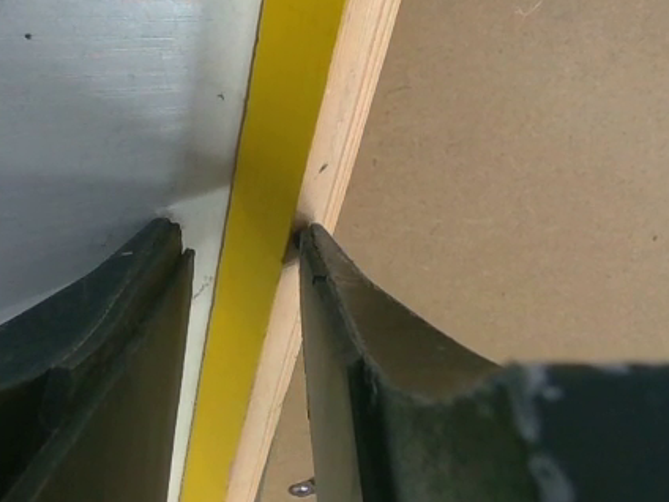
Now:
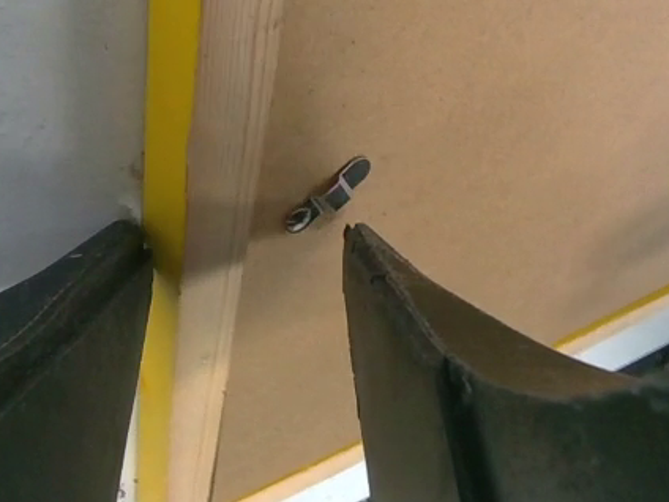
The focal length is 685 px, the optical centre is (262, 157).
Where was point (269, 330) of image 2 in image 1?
out of view
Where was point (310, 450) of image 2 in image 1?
out of view
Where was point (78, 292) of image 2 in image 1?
on the gripper
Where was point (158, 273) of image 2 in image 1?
moved
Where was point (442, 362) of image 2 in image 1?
on the gripper
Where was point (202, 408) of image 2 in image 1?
out of view
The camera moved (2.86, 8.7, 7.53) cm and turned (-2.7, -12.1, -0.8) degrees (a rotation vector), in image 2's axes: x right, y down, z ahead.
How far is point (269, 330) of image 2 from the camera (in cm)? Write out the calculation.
Match in image 1: out of view, so can't triangulate
Depth ~ 17.9 cm
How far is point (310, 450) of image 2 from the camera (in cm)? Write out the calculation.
Match in image 1: out of view, so can't triangulate
Depth ~ 23.4 cm
